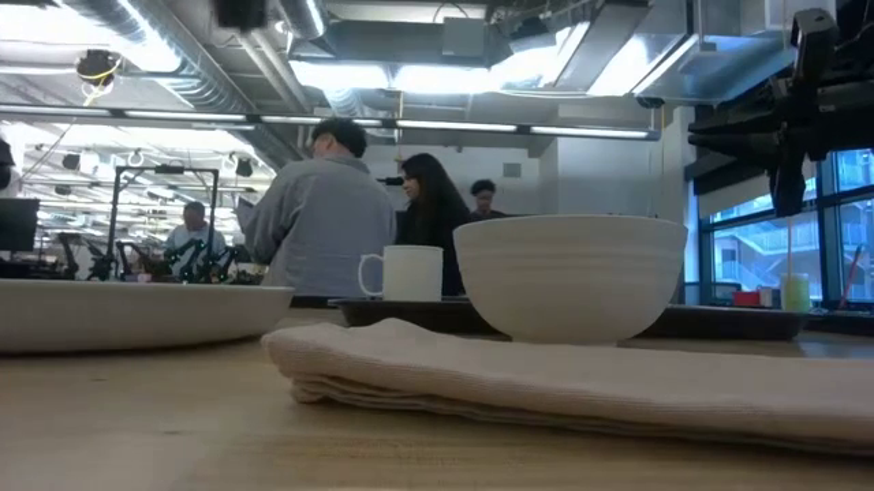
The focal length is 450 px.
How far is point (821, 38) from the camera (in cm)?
33.1
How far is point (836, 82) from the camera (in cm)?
38.8
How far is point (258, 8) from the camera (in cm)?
50.6
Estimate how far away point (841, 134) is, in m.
0.37
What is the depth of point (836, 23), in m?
0.33
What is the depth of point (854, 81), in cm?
38.5
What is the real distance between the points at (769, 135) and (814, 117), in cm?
3.5
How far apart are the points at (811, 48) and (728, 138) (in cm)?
10.5
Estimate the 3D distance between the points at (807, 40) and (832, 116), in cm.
7.3
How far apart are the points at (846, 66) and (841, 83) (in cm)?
2.3
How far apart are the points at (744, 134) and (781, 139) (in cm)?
3.0
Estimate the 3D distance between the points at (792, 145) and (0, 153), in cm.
72.9
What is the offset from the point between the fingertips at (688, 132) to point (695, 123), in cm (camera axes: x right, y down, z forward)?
0.2, -0.7, -0.8
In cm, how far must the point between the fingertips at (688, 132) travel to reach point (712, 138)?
2.1
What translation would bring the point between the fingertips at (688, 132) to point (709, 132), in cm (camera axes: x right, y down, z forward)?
0.9, 0.5, -1.9
